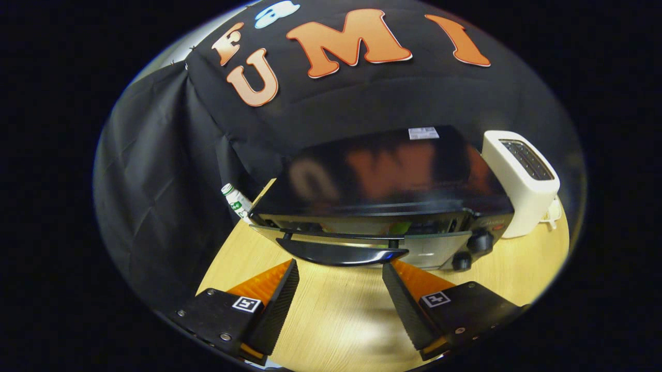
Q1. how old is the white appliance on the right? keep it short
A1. Can't tell from the photo

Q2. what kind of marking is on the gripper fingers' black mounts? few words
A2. Black and white square tags

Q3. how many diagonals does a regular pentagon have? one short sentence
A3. A regular pentagon has five diagonals.

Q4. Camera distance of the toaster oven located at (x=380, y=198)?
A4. ~15.6 centimeters.

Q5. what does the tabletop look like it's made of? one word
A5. Wood

